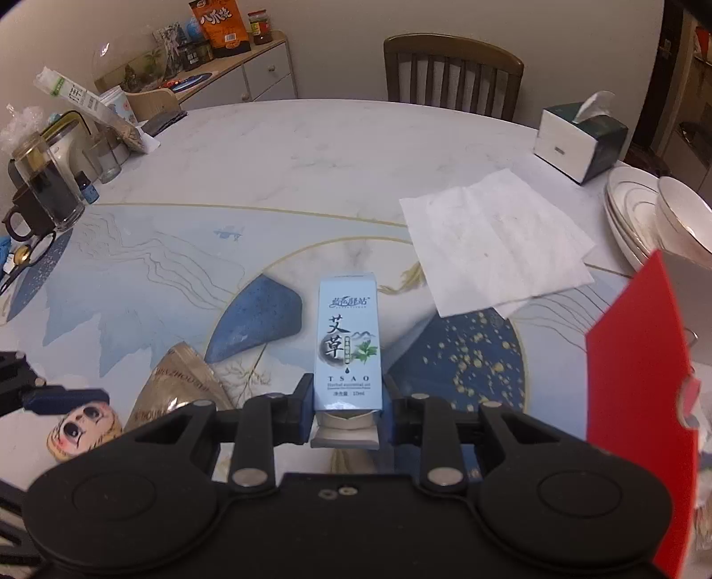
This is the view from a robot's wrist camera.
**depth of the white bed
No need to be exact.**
I can't spot any white bed.

**Point to a pale blue herbal-oil box, then give the depth in cm.**
column 347, row 345, 14 centimeters

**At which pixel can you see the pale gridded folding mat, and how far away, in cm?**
I can't spot any pale gridded folding mat.

**Depth reading at the spot at pixel column 294, row 158? No need to be exact.**
I'd say 40 centimeters.

**How much farther into the scene does the spot at pixel column 233, row 255 lie than the spot at pixel column 617, row 393? No need to be exact.**
15 centimeters behind.

